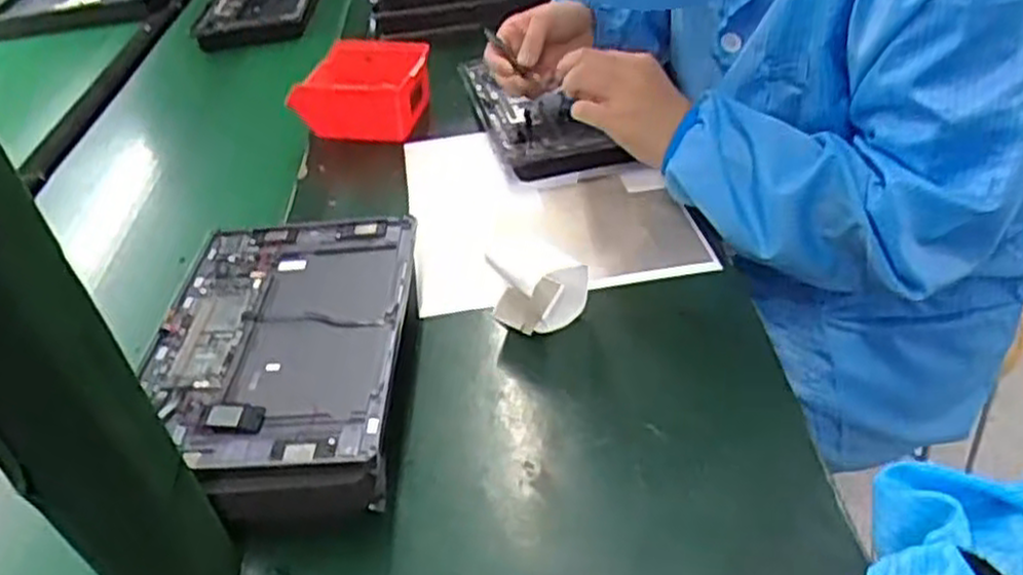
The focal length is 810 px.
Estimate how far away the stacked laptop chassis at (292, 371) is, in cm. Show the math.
Edge pixels: (277, 226), (277, 522)
Actual size ≈ 20.6 cm
Size in pixels = 522 - 226 = 296 px
Depth = focal length × actual size / size in pixels = 810 × 20.6 / 296 = 56.4 cm
